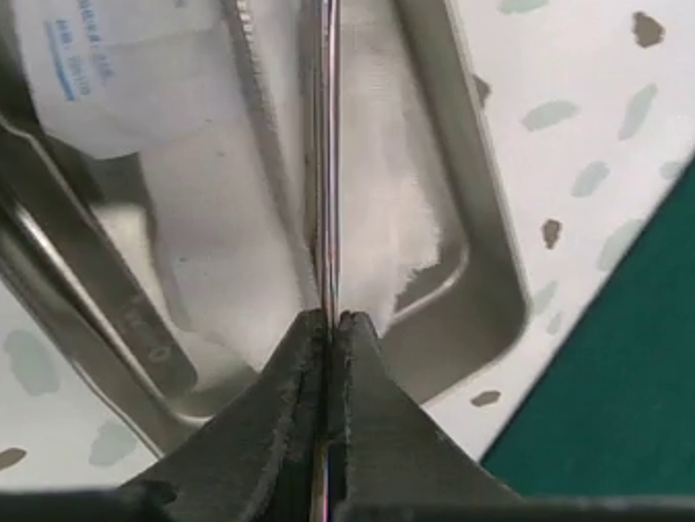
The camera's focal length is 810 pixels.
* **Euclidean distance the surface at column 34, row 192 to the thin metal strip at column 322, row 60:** 60 millimeters
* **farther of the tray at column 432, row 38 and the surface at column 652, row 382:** the surface at column 652, row 382
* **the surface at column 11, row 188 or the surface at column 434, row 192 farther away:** the surface at column 434, row 192
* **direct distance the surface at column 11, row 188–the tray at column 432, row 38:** 88 millimeters
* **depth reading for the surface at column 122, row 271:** 168 millimeters
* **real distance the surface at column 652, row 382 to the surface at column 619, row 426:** 20 millimeters
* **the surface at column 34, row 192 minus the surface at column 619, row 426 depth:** -134 millimeters
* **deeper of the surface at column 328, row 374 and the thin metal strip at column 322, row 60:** the thin metal strip at column 322, row 60
